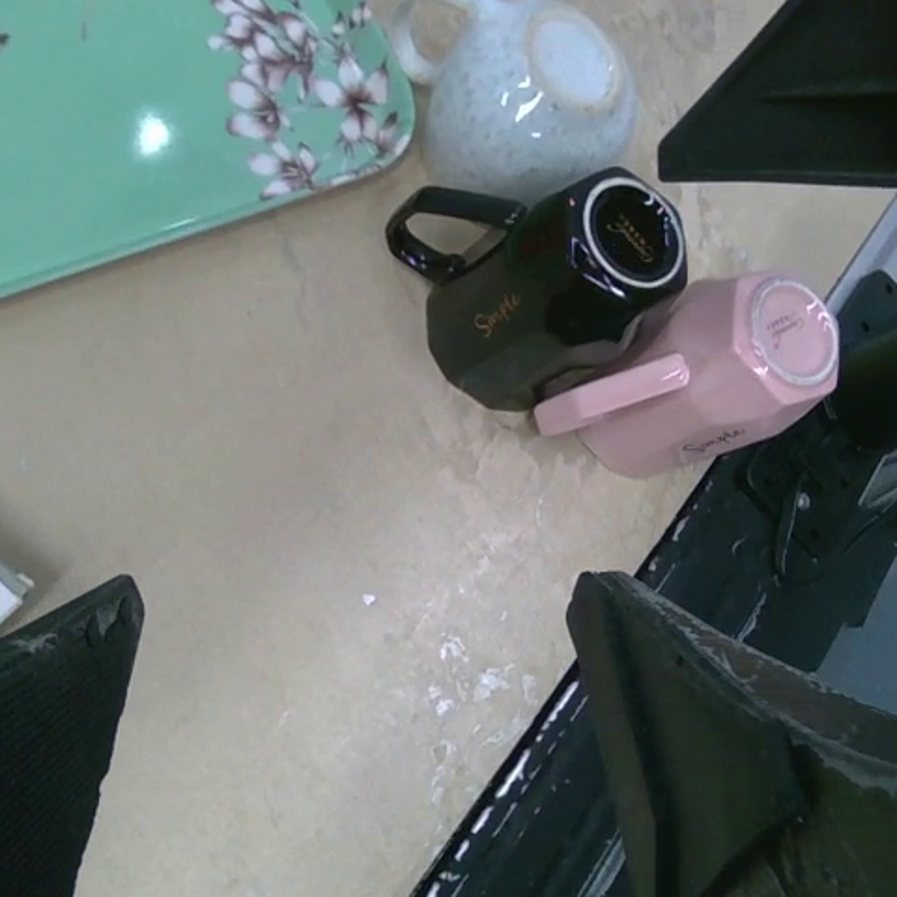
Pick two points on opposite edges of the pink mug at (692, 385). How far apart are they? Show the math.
Real span: about 12.5 cm
Edge pixels: (592, 451), (822, 301)
Apparent span = sqrt((822 - 592)^2 + (451 - 301)^2) = 275 px
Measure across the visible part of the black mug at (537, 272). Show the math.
Real span: about 12.1 cm
Edge pixels: (429, 317), (676, 216)
Apparent span = sqrt((676 - 429)^2 + (317 - 216)^2) = 267 px
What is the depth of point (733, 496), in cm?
44.3
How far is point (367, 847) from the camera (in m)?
0.335
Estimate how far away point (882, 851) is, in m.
0.066
